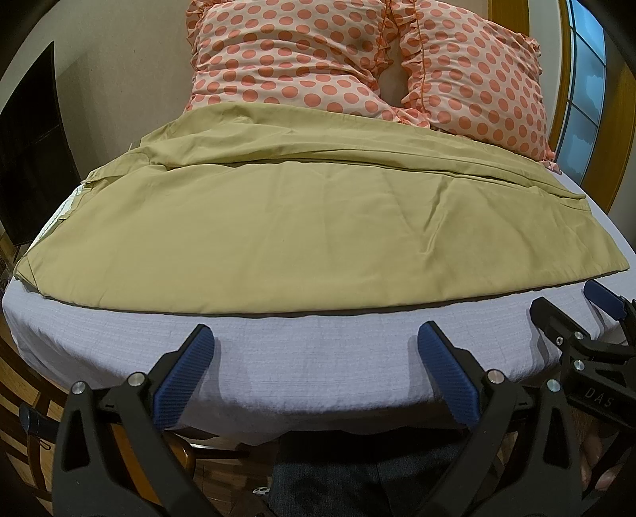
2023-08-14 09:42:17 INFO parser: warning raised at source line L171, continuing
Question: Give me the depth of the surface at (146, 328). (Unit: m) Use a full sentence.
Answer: Relative to the camera, the surface at (146, 328) sits at a depth of 0.115 metres.

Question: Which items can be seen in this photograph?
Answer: The photograph shows two pillows, a folded cloth, a pale sheet, part of a wooden chair, a dark panel, a window and dark gripper jaws with blue pads.

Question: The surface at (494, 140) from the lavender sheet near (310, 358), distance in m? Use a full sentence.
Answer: The real-world distance between the surface at (494, 140) and the lavender sheet near (310, 358) is approximately 0.548 metres.

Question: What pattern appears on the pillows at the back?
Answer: The pillows bear a pattern of orange-pink polka dots on a pale background.

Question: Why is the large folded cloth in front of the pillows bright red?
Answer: The large folded cloth is not bright red; it is a yellowish olive or khaki colour.

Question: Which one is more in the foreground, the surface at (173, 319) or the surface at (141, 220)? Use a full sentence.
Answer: The nearer to the camera, of the surface at (173, 319) and the surface at (141, 220), is the surface at (173, 319).

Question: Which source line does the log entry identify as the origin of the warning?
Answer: The log entry identifies source line L171.

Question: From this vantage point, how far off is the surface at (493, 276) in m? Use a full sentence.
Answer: In camera coordinates, the surface at (493, 276) has a depth of 0.137 metres.

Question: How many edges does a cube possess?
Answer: Twelve edges

